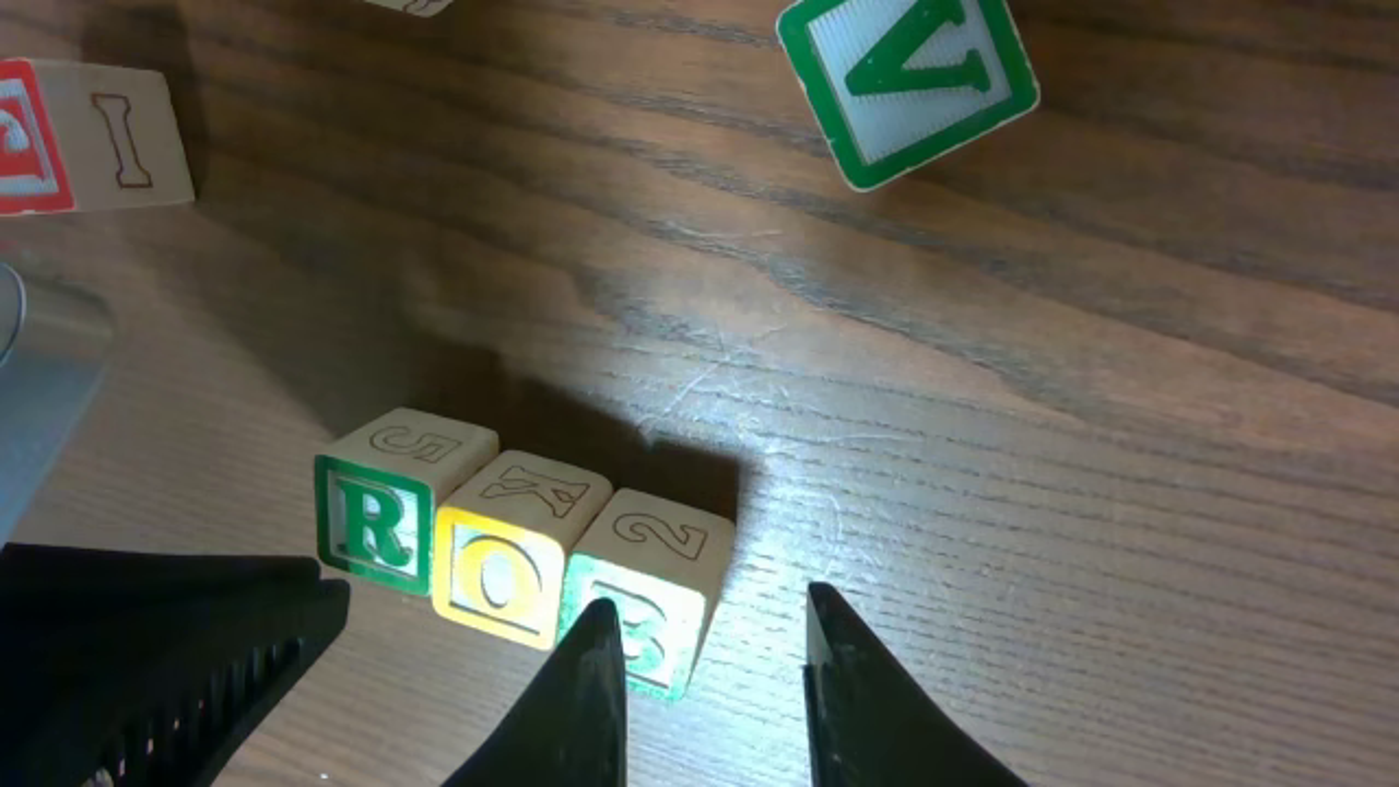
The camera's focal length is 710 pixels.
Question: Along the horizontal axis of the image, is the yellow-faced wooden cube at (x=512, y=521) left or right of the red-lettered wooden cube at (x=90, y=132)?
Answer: right

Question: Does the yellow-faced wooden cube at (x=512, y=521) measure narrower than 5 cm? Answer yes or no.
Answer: yes

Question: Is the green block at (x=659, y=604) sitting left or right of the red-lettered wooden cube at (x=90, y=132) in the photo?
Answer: right

